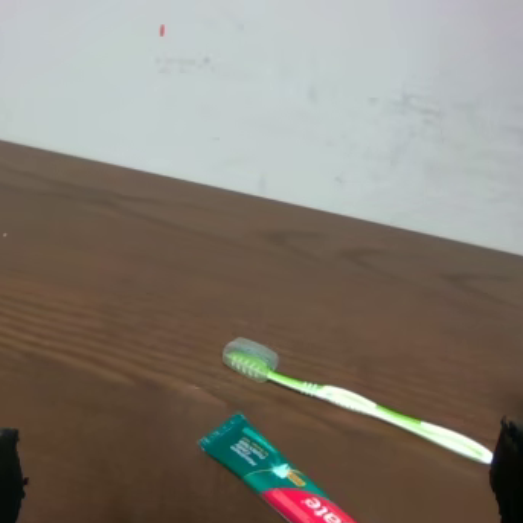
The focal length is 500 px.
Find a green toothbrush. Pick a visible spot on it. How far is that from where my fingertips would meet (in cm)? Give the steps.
Where the fingertips would meet: pixel (242, 450), depth ≈ 9.5 cm
Green toothbrush: pixel (249, 357), depth ≈ 35.5 cm
Forward = object depth - fingertip depth = 35.5 - 9.5 = 26.0 cm
Right of the fingertips ≈ 0.2 cm
Down from the fingertips ≈ 2.5 cm
Straight-line distance = √(forward² + right² + down²) = √(26.0² + 0.2² + 2.5²) = 26.1 cm
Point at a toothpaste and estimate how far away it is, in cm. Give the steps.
Location: (235, 444)
Opposite edges: (276, 508), (305, 477)
Span in pixels = √((305 - 276)² + (508 - 477)²) = 42 px
Physical span ≈ 2.2 cm
Distance from the camera = focal length · physical span / span in pixels = 500 · 2.2 / 42 = 26.2 cm
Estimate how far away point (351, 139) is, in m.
0.57
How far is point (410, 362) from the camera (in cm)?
39.7
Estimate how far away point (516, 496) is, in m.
0.09
